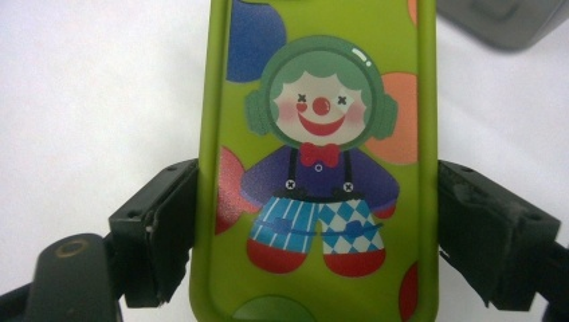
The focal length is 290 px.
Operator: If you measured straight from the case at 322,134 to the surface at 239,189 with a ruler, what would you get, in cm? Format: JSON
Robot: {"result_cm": 2.9}
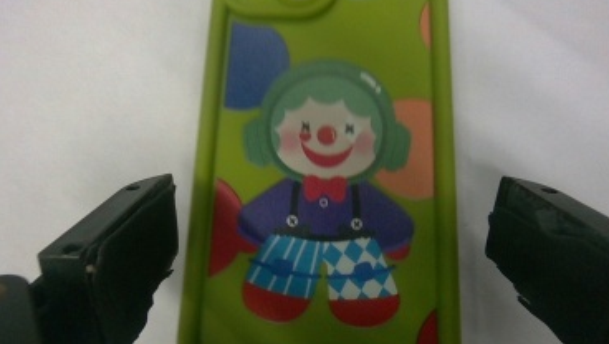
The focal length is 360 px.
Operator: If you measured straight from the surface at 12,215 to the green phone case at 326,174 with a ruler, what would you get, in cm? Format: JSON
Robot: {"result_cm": 10.3}
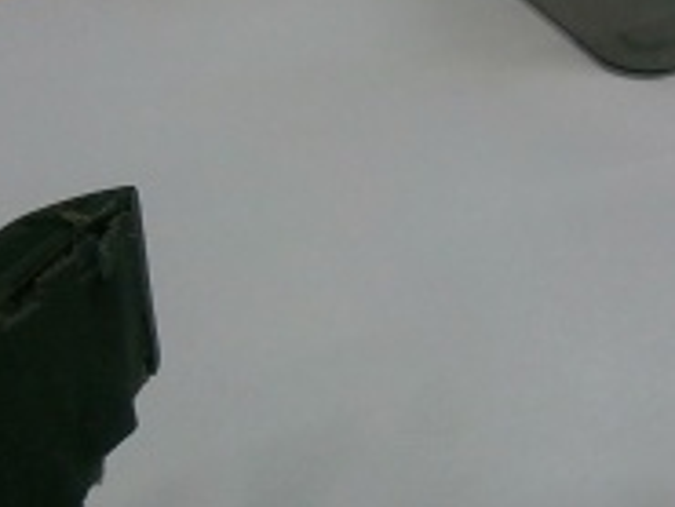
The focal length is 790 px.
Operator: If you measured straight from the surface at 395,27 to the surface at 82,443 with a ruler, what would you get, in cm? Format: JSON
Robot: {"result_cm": 28.2}
